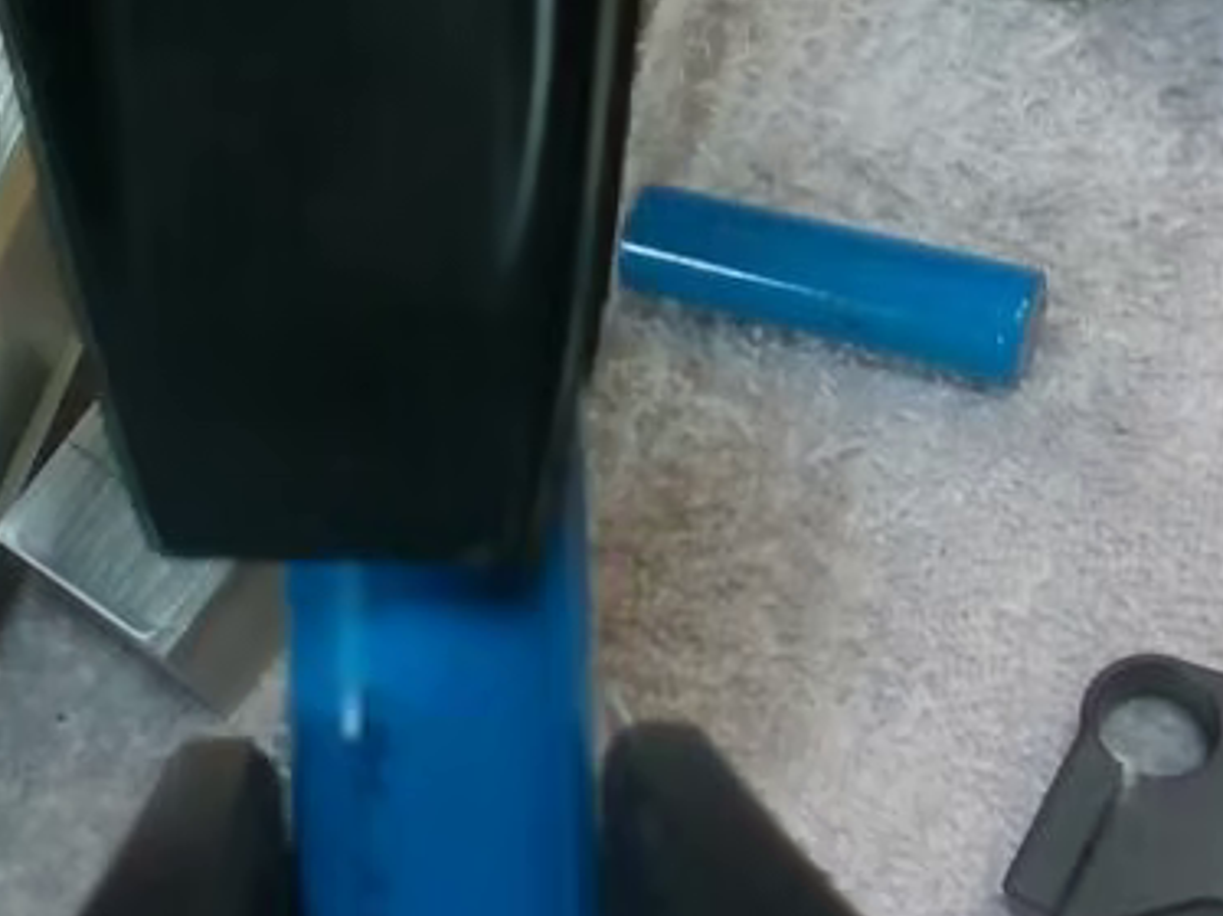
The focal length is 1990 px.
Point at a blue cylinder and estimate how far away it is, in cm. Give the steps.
Location: (953, 312)
Opposite edges: (818, 331), (844, 226)
Apparent size = √((844 − 818)² + (331 − 226)²) = 108 px
Actual size ≈ 1.7 cm
Depth = focal length × actual size ÷ apparent size = 1990 × 1.7 ÷ 108 = 31.3 cm
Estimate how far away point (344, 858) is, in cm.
9.5
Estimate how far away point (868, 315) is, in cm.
30.8
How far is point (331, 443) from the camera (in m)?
0.101
